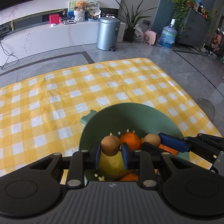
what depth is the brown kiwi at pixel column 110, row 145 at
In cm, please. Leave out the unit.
14.0
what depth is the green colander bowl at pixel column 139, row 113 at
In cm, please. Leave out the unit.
27.1
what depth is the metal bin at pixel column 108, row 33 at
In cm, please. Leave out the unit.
128.4
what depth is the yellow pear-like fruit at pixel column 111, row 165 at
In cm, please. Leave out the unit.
19.5
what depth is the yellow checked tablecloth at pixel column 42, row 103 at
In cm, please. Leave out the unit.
32.1
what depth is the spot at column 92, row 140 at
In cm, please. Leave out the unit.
22.2
